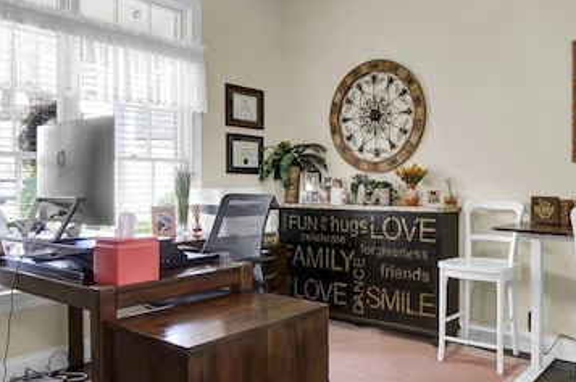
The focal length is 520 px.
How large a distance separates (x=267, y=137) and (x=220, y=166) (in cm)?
60

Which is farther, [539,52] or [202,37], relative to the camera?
[202,37]

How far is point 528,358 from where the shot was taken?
3.14 m

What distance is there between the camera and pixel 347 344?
3.54m

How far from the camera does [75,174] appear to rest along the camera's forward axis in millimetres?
2285

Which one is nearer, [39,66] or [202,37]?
[39,66]

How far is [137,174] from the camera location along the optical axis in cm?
380

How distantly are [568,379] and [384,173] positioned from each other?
1967 millimetres

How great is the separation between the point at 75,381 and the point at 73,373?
123 millimetres

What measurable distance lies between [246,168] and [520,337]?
8.24 feet

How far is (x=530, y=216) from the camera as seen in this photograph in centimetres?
329

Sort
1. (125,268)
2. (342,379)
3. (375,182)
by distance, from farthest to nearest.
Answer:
1. (375,182)
2. (342,379)
3. (125,268)

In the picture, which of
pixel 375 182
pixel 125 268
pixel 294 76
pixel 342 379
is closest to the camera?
pixel 125 268

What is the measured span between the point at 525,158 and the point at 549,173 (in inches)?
7.5

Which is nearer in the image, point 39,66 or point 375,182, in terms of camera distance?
point 39,66

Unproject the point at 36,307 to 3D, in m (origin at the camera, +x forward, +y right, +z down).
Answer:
(3.27, -1.45, 0.68)

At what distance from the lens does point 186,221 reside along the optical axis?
12.8ft

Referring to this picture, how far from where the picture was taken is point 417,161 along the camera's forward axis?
12.8 ft

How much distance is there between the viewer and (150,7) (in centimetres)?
387

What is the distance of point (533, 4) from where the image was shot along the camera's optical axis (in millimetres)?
3278

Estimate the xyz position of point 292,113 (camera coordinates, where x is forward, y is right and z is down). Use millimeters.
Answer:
(4732, 63, -705)

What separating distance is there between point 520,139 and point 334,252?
1.59 metres

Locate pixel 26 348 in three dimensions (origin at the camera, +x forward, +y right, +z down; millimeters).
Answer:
(3251, -1486, 913)
